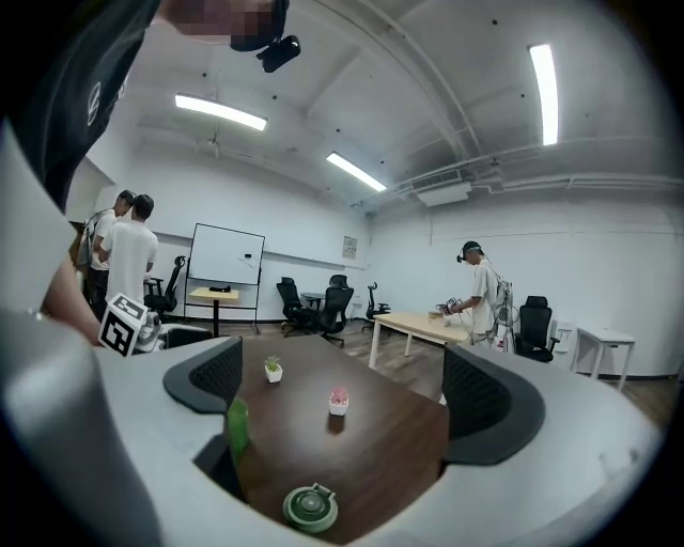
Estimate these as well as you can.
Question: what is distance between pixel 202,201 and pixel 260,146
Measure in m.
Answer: 1.48 m

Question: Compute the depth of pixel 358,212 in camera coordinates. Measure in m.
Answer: 4.48 m

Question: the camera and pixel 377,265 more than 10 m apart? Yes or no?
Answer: no

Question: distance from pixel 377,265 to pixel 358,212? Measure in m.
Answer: 1.62 m

